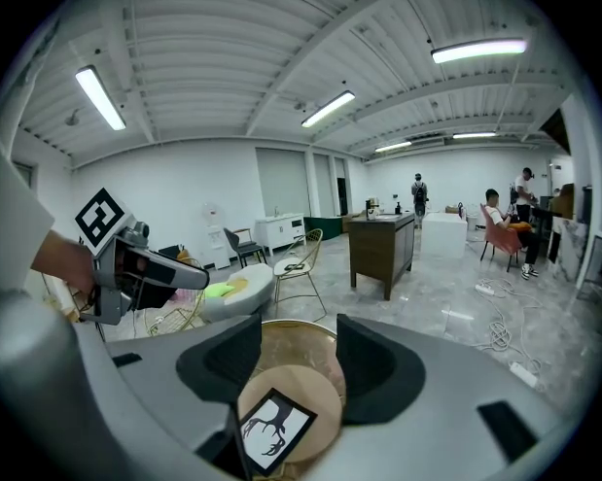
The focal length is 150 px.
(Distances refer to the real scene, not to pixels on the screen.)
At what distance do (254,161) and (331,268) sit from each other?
9.009 ft

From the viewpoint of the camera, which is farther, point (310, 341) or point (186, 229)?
point (186, 229)

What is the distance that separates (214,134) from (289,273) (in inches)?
117.44

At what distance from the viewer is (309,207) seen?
4104mm

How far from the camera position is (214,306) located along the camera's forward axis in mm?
995

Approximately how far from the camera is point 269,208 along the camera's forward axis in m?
3.387

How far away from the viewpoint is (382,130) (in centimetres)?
316.3

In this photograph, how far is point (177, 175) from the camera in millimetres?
2123

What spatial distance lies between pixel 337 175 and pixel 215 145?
145.83 inches

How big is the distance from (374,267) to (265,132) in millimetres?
3337

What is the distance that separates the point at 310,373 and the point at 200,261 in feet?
9.440

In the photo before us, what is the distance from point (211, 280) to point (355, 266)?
2.145 m

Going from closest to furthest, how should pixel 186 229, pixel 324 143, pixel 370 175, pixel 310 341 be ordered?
1. pixel 310 341
2. pixel 186 229
3. pixel 324 143
4. pixel 370 175

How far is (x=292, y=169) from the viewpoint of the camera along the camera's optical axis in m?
3.632

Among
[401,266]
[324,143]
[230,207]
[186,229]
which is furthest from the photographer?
[324,143]

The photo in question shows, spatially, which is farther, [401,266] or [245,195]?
[245,195]

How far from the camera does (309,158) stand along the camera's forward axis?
12.394ft

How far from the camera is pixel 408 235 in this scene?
4.444 feet

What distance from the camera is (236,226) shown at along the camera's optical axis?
2899 mm

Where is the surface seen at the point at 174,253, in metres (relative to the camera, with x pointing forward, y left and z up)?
(2.128, 2.265, -0.209)

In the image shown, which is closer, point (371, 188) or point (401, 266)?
point (401, 266)

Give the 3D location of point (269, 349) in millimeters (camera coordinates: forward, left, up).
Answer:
(553, 137, -487)

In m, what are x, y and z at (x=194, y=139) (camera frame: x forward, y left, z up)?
(2.173, 2.056, 2.010)
